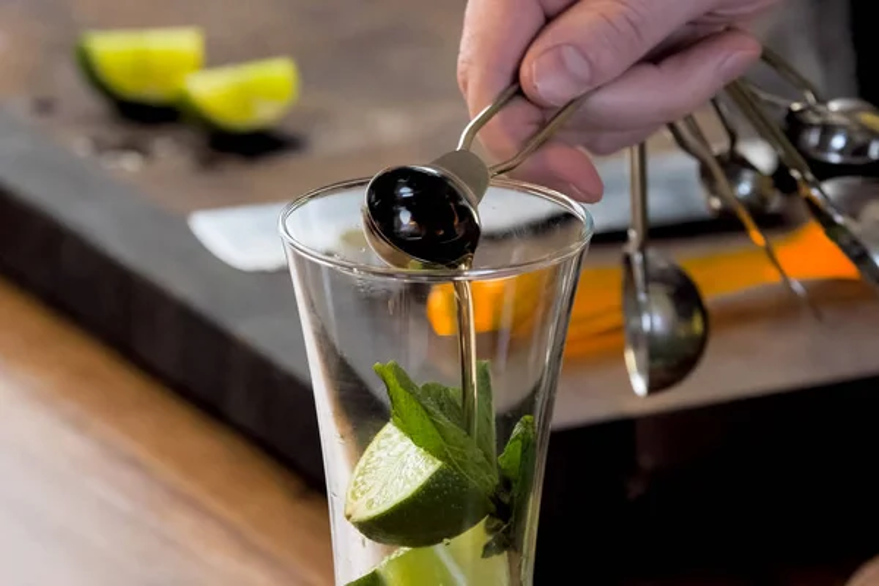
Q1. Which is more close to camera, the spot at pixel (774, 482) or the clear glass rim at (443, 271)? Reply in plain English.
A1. For the spot at pixel (774, 482) versus the clear glass rim at (443, 271), closer to the camera is the clear glass rim at (443, 271).

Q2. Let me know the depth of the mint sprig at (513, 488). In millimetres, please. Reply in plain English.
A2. The mint sprig at (513, 488) lies at roughly 511 mm from the camera.

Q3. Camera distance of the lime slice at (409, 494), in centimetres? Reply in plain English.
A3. In camera coordinates, the lime slice at (409, 494) has a depth of 49.2 cm.

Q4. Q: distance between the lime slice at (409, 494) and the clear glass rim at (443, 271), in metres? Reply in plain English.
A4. The actual distance between the lime slice at (409, 494) and the clear glass rim at (443, 271) is close to 0.058 m.

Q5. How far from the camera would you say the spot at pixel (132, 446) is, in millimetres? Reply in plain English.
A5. From the viewpoint of this photo, the spot at pixel (132, 446) is 727 mm away.

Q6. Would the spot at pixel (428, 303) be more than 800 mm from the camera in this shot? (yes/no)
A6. no

